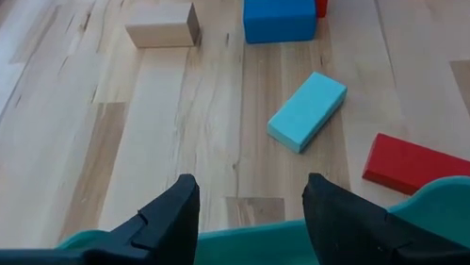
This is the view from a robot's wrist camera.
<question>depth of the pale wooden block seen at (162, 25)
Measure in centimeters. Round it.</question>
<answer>27cm</answer>
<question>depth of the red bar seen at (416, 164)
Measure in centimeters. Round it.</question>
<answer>19cm</answer>
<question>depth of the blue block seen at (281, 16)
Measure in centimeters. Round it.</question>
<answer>25cm</answer>
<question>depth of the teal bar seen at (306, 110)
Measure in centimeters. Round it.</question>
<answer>22cm</answer>
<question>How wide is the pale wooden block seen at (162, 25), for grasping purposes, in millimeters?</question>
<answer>40mm</answer>
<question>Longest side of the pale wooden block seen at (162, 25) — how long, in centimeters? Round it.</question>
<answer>7cm</answer>
